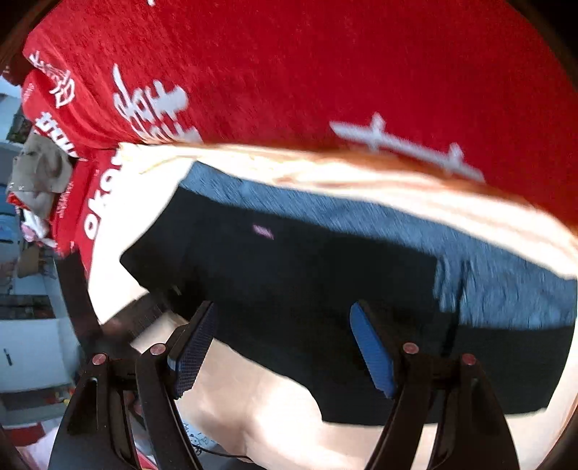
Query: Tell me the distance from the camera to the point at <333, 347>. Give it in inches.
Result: Around 7.8 in.
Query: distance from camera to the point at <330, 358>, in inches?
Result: Roughly 7.8 in.
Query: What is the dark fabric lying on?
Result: A pale cream surface
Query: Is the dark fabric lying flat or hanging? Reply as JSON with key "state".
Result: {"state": "lying flat"}
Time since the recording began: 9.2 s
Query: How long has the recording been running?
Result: The recording has been running for 9.2 s.
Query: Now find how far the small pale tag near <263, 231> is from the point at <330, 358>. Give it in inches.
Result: approx 6.0 in
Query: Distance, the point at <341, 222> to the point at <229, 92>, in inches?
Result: Roughly 7.2 in.
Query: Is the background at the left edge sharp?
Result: No, the left edge of the view looks blurry and distorted.
